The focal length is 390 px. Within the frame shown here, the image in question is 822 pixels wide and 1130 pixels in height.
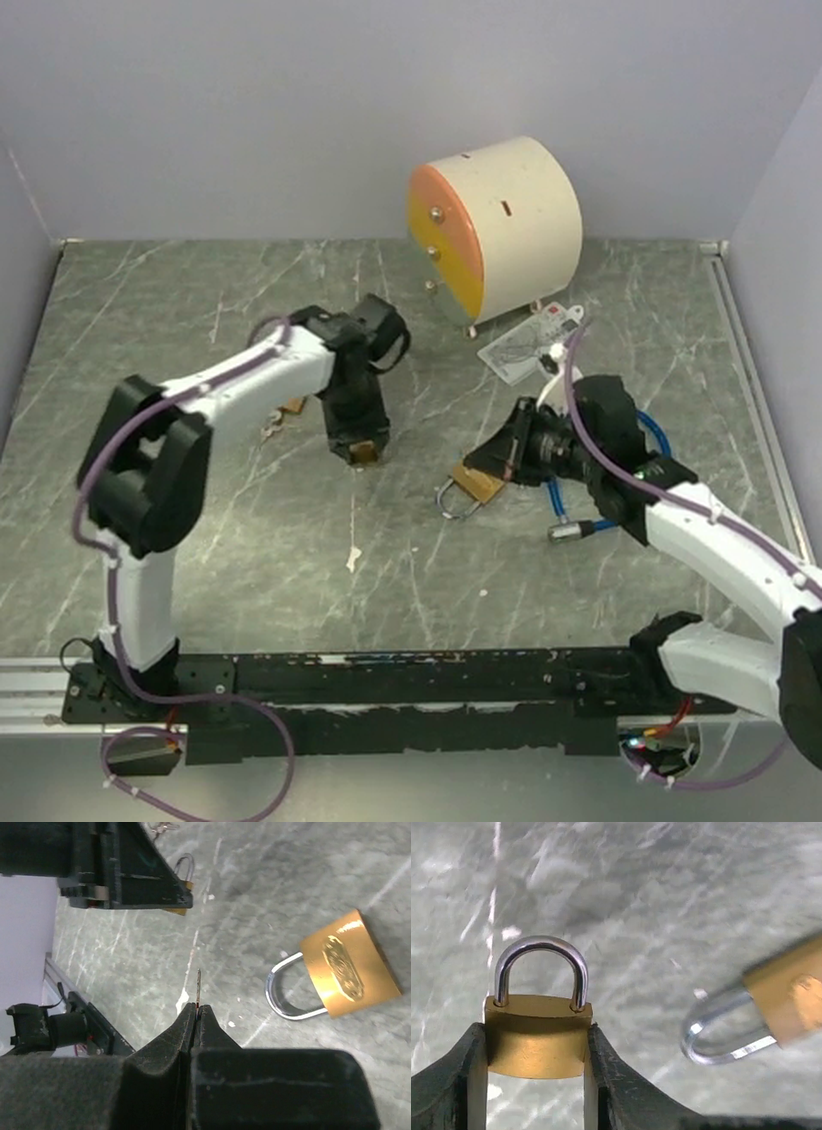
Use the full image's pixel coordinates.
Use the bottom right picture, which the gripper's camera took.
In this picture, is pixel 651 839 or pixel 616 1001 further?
pixel 616 1001

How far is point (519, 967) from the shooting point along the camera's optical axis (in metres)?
0.189

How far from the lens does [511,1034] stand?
0.130 meters

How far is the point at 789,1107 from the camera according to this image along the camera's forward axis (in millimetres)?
346

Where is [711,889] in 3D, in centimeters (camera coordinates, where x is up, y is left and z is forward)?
(3.9, -4.2, 18.6)

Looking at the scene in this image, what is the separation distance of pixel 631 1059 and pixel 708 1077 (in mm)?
68

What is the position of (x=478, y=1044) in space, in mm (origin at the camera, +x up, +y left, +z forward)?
(-20, 41, 113)

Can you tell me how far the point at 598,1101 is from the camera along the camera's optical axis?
9.1 centimetres

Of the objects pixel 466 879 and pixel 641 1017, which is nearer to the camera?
pixel 466 879

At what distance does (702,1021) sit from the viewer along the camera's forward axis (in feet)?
0.809

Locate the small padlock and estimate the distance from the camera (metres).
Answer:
[538,1025], 0.130 metres

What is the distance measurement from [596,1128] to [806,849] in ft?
0.505

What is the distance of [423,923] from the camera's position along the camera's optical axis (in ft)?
0.527

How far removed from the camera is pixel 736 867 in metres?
0.182

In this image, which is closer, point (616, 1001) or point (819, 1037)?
point (616, 1001)

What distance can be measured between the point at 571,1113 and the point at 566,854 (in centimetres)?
19.6

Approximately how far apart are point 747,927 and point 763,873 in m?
0.029

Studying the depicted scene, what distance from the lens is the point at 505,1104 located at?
260 mm
